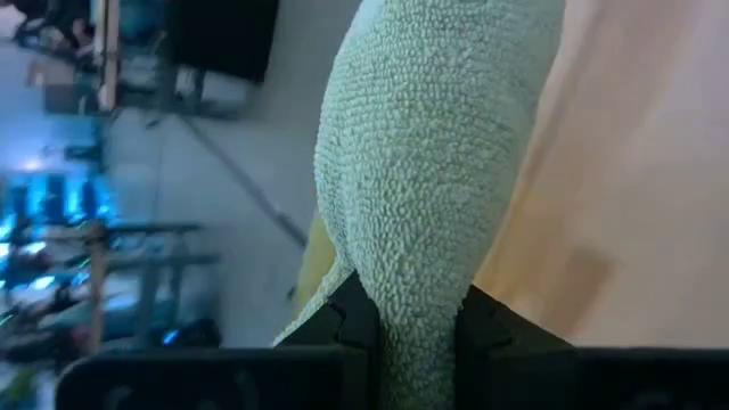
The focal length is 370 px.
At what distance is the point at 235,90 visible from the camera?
9.083 ft

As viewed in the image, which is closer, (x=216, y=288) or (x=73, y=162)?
(x=216, y=288)

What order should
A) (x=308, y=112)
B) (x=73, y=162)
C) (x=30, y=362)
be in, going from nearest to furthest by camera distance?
(x=308, y=112) → (x=30, y=362) → (x=73, y=162)

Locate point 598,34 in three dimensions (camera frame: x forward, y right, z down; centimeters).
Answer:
(22.3, 14.1, -10.6)

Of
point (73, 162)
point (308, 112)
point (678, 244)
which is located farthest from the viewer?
point (73, 162)

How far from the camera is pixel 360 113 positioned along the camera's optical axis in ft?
0.281

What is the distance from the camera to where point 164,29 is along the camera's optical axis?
204.4 centimetres

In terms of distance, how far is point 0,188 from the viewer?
3586 mm

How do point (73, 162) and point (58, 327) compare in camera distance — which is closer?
point (58, 327)

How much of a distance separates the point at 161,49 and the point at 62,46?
84.4cm

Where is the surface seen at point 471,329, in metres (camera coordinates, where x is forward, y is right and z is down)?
(0.065, 0.018, 0.022)

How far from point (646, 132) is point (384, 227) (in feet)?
0.670

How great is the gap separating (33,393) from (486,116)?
3.808m

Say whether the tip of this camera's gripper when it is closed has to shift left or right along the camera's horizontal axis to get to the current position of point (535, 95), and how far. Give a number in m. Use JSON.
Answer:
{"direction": "right", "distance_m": 0.032}

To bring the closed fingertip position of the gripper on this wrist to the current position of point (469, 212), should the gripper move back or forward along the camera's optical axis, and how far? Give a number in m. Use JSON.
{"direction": "back", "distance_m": 0.030}

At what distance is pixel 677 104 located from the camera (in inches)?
7.70

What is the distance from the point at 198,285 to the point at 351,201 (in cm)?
349.8

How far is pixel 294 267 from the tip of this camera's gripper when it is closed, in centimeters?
214.9

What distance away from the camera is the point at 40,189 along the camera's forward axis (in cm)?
371.1

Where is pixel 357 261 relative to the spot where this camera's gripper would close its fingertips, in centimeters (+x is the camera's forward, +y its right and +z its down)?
(-2.6, -1.2, -0.7)

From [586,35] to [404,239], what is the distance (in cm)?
23.0

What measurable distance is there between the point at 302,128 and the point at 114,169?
3.158m

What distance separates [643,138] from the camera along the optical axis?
0.678 ft

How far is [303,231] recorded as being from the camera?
2.105 m

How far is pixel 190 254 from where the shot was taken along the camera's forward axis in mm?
3067

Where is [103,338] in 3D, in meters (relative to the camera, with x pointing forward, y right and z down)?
(2.731, -1.979, 0.977)

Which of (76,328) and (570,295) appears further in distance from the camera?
(76,328)
